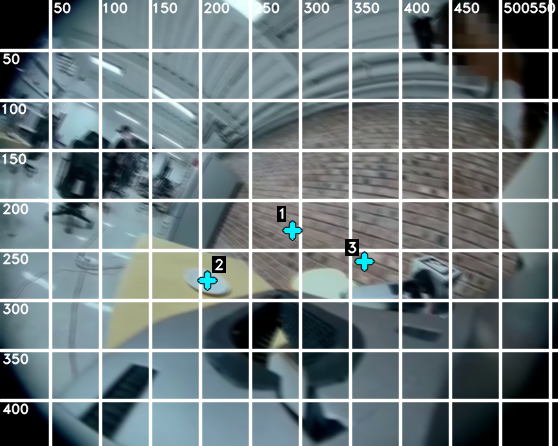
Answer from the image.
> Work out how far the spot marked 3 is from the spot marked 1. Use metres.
~0.5m
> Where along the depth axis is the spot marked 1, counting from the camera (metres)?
~1.0m
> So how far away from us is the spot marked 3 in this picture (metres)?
~0.6m
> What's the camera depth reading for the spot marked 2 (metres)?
~0.4m
